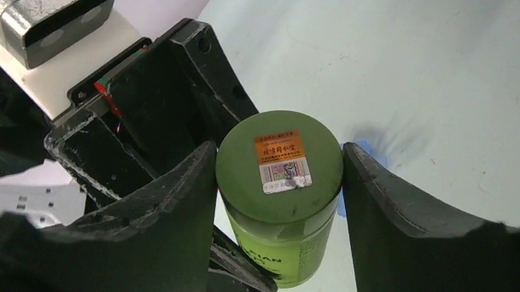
**What's the distance from the claw tips to the lid at <279, 173>? Round it.**
~0.02 m.

